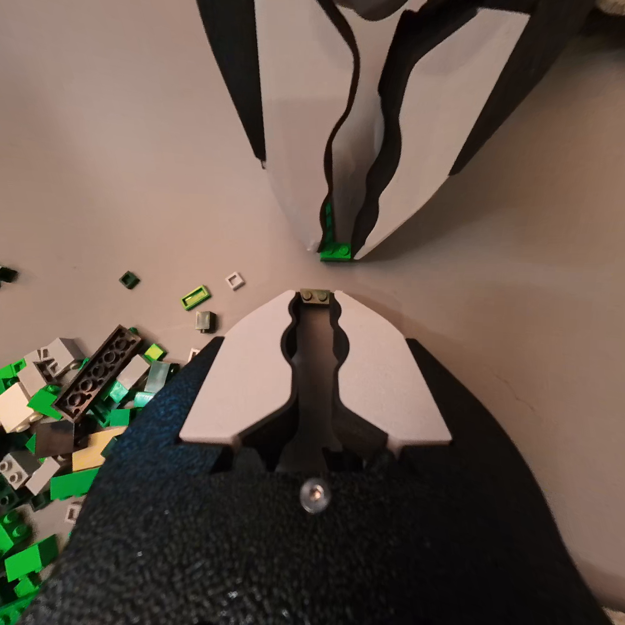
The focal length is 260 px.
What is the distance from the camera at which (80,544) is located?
0.152 ft

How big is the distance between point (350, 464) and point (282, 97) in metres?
0.151

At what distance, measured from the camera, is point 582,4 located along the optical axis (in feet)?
0.204

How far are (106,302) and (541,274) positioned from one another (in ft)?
0.811

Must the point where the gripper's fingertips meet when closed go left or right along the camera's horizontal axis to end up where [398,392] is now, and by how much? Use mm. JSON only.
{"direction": "right", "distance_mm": 24}

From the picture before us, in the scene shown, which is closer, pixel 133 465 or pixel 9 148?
pixel 133 465

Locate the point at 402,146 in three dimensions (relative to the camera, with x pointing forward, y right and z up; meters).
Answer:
(0.087, 0.030, 0.055)

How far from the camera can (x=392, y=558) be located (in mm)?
42

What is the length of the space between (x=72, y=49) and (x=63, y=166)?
0.323 feet

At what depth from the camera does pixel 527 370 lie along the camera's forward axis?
13.5 cm

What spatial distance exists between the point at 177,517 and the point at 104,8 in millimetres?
334

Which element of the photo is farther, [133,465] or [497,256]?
[497,256]

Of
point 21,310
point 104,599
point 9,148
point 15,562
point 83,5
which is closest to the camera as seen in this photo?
point 104,599

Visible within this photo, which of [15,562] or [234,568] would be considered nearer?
[234,568]

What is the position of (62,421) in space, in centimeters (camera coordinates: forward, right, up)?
(12.9, -12.3, -5.4)

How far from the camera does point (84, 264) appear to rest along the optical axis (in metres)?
0.158

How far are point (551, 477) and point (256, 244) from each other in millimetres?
192

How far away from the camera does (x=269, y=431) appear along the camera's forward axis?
0.223 ft

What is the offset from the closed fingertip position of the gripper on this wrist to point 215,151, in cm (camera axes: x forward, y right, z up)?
(2.6, -6.3, 9.5)

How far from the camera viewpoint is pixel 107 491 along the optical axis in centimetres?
5.3

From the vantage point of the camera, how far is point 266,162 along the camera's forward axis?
9.3 centimetres

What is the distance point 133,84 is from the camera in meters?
0.183

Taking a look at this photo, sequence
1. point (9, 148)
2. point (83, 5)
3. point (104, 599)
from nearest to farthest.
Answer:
1. point (104, 599)
2. point (9, 148)
3. point (83, 5)

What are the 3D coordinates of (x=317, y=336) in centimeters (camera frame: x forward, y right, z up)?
(14.4, 0.3, -1.3)

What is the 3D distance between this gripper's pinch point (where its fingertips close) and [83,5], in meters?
0.291

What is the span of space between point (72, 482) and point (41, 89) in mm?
259

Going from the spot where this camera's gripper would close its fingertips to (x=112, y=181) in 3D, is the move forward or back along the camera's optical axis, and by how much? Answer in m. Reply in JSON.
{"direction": "forward", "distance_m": 0.025}
